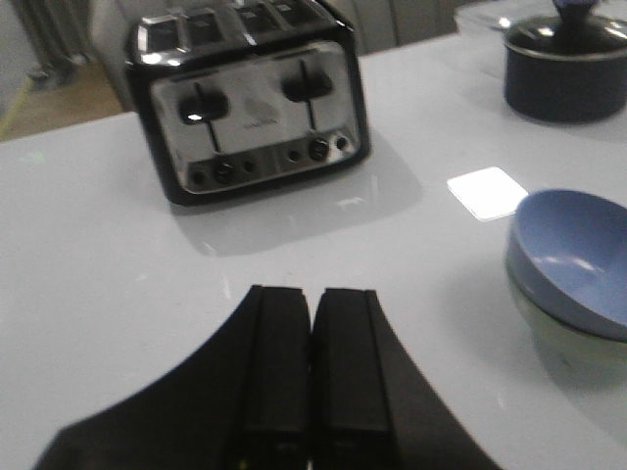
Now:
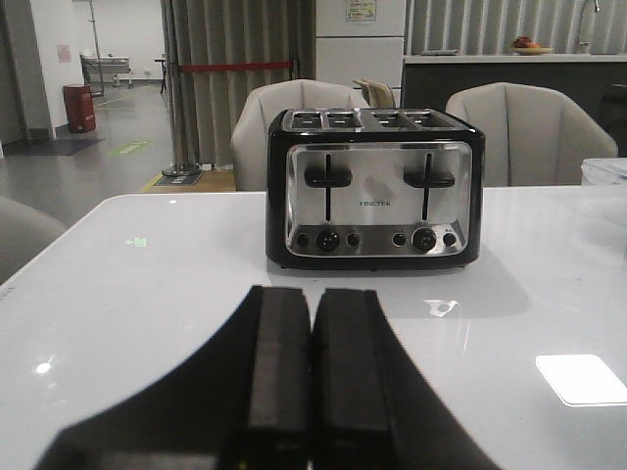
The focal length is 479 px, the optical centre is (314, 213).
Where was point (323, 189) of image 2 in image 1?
[203, 123]
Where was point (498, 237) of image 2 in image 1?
[388, 116]
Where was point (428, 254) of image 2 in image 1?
[325, 163]
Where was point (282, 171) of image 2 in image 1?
[151, 112]
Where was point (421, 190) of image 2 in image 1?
[303, 102]
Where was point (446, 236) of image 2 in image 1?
[338, 141]
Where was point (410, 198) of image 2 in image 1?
[295, 111]
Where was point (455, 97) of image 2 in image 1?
out of view
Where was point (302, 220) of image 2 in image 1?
[190, 158]
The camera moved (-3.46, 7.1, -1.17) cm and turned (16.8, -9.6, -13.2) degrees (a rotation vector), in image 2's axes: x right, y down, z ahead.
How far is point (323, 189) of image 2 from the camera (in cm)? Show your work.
In image 1: (203, 123)
Lens distortion: small
Without the rotation = (203, 123) rotated by (-16.8, 9.6, 13.2) degrees = (293, 251)
Parallax in y = 251 - 189 = 62 px
Pixels from centre = 251 - 213 = 38 px
Depth = (focal length · move down - pixels from centre · move ahead) / parallax = (479 · 7.1 - 38 · (-1.17)) / 62 = (3400.9 - (-44.46)) / 62 = 3445.36 / 62 = 55.6 cm
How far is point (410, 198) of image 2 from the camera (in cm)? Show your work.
In image 1: (295, 111)
Lens distortion: small
Without the rotation = (295, 111) rotated by (-16.8, 9.6, 13.2) degrees = (383, 260)
Parallax in y = 260 - 198 = 62 px
Pixels from centre = 260 - 213 = 47 px
Depth = (focal length · move down - pixels from centre · move ahead) / parallax = (479 · 7.1 - 47 · (-1.17)) / 62 = (3400.9 - (-54.99)) / 62 = 3455.89 / 62 = 55.7 cm
